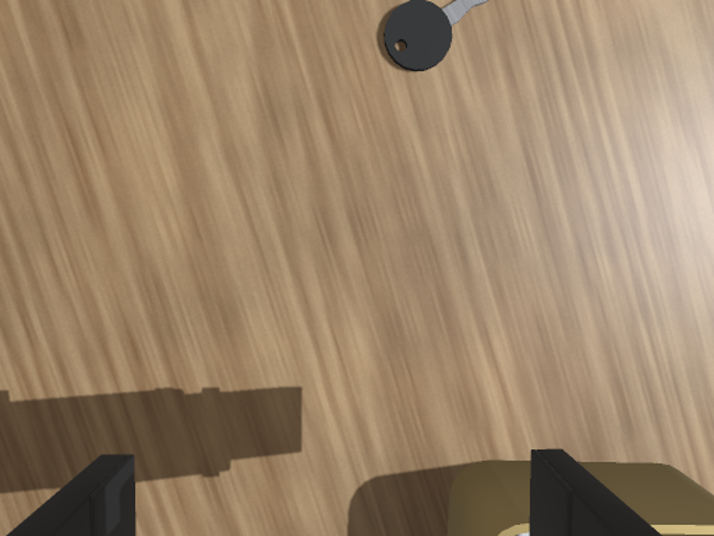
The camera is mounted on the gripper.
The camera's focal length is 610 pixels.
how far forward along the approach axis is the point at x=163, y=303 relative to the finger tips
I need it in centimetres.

7.6 cm

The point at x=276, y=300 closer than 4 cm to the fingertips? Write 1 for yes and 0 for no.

0

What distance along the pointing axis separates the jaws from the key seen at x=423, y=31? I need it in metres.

0.072 m

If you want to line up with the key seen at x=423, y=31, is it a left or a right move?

right

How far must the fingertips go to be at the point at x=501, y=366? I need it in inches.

3.9 in

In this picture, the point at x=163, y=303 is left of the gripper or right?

left

